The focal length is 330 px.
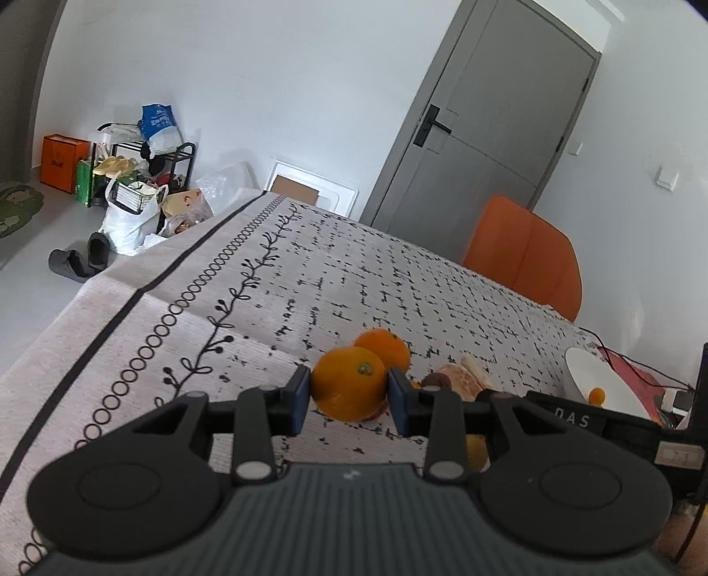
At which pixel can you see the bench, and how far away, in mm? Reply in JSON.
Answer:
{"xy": [310, 274], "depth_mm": 334}

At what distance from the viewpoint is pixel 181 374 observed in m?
0.174

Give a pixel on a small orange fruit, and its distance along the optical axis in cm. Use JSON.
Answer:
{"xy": [598, 395], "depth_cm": 32.5}

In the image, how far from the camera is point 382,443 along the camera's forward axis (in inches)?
7.66

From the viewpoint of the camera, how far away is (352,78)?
4.593 ft

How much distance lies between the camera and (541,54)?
1229mm

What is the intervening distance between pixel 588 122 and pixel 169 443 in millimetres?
2076

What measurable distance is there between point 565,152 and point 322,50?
1.438 meters

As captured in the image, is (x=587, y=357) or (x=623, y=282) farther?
(x=623, y=282)

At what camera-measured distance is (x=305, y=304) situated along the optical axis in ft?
0.924

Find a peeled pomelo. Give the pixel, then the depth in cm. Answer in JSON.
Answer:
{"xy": [460, 381], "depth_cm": 25.7}

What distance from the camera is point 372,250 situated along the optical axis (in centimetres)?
46.0

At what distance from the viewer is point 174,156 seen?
142.3 cm

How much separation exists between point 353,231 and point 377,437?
351mm

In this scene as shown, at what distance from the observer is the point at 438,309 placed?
376mm

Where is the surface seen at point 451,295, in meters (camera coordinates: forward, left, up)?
(0.434, -0.136, 0.001)

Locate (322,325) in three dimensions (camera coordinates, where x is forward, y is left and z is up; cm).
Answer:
(26.5, 2.3, -2.4)

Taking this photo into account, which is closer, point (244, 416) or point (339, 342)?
point (244, 416)

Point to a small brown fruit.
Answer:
(434,379)

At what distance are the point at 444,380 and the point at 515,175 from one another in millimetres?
1776

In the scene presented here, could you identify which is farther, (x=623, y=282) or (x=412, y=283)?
(x=623, y=282)
